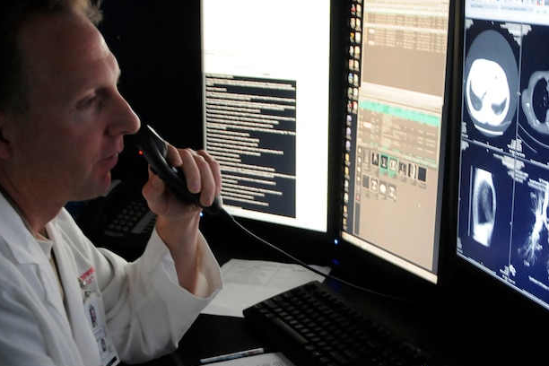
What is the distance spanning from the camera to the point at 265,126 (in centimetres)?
176

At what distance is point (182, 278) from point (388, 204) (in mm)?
417

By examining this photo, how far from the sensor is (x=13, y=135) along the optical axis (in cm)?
110

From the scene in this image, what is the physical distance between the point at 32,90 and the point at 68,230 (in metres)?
0.40

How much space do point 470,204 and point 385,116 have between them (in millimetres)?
257

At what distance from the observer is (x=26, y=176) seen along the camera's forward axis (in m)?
1.13

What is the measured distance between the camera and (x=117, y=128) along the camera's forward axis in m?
1.18

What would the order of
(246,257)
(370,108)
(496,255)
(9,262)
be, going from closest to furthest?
(9,262) → (496,255) → (370,108) → (246,257)

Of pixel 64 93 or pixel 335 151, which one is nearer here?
pixel 64 93

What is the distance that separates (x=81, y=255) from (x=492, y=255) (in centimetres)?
70

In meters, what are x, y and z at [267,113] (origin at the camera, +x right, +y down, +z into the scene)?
(-0.01, -0.15, 1.75)

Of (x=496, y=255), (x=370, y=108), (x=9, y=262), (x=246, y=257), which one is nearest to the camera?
(x=9, y=262)

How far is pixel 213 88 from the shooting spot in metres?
1.84

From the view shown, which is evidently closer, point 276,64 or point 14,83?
point 14,83

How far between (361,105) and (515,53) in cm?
43

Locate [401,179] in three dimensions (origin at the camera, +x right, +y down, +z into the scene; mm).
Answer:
(239, -6, 1475)

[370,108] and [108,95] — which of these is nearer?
[108,95]

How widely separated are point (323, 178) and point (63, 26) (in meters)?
0.73

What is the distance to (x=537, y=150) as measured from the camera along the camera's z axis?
113cm

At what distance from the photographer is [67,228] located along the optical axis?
1.42 meters

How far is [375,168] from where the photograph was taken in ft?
5.06

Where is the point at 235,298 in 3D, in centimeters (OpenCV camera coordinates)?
(-8, 23, 158)

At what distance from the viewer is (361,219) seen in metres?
1.61
